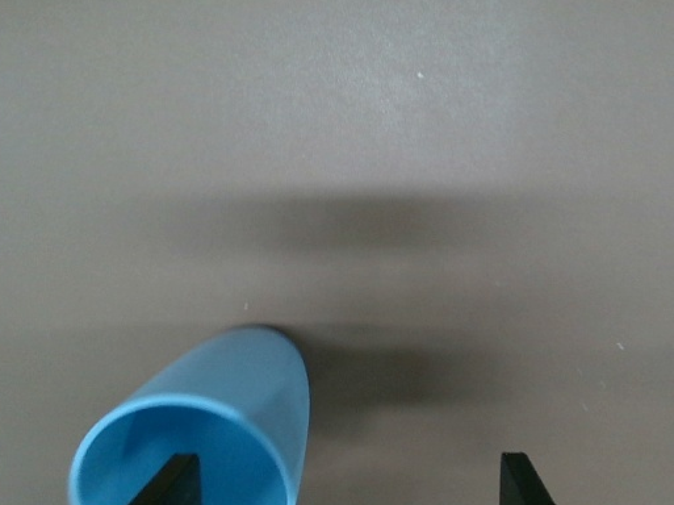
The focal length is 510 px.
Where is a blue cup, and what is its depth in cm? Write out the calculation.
Location: (229, 403)
Endpoints: (130, 397), (296, 498)
Size in the image = sqrt((296 - 130)^2 + (498 - 397)^2) = 194 px
Actual size ≈ 6.9 cm
Distance = focal length * actual size / size in the image = 510 * 6.9 / 194 = 18.1 cm
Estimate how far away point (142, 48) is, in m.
0.240
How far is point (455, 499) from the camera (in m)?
0.309
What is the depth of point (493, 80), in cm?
24.3
